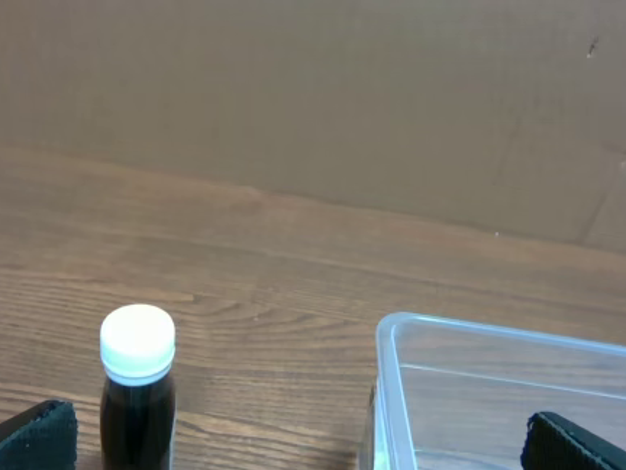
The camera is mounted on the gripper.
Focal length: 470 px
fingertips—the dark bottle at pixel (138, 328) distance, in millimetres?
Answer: 116 mm
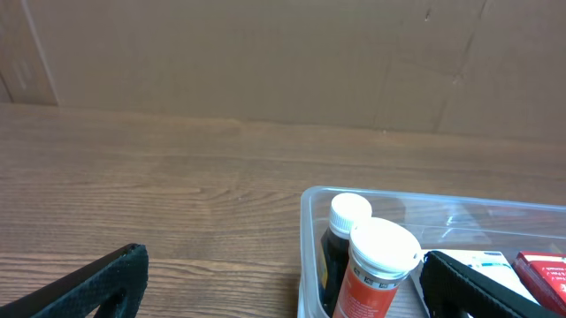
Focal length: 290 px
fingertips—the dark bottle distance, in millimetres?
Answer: 120 mm
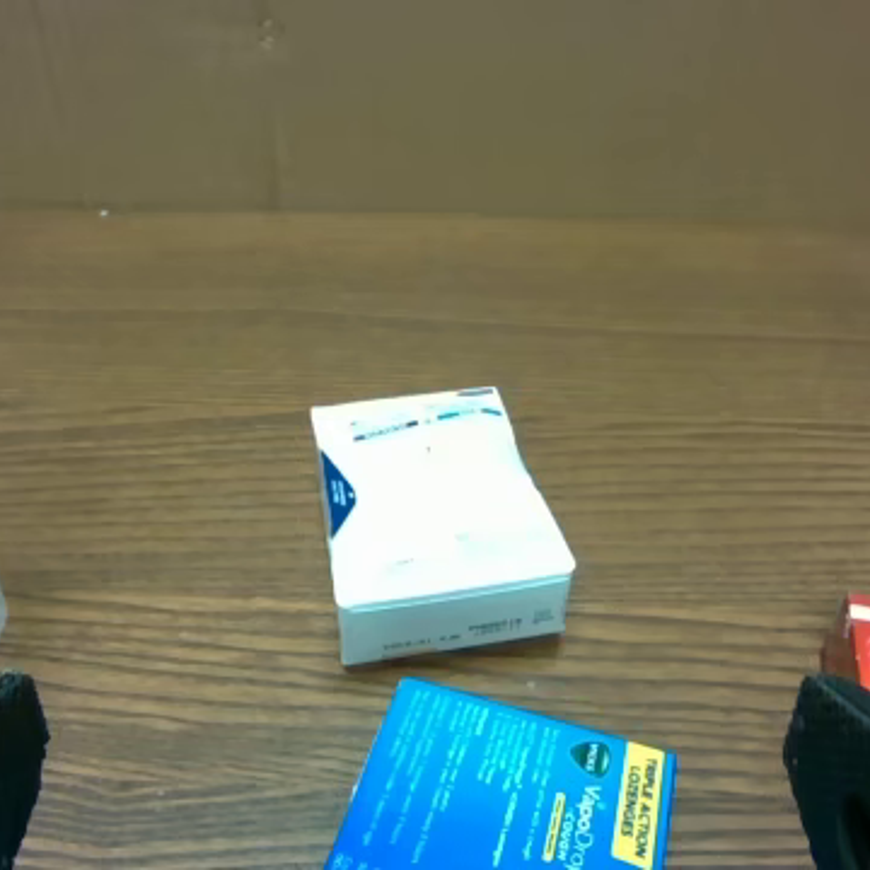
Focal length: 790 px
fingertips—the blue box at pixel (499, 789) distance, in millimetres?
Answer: 131 mm
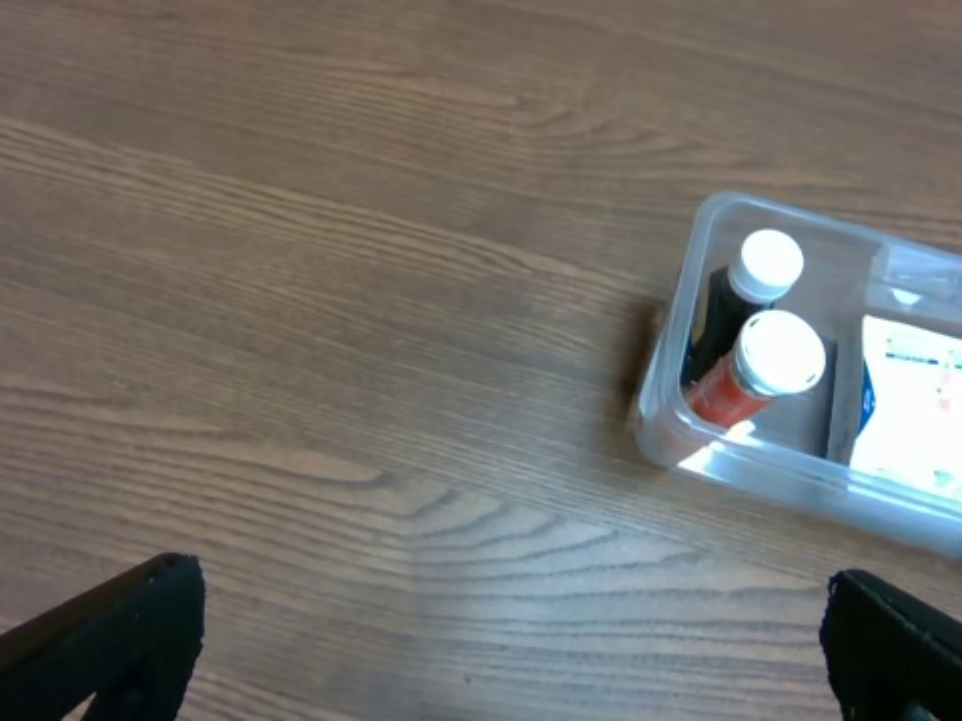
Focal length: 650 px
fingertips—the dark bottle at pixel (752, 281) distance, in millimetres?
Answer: 242 mm
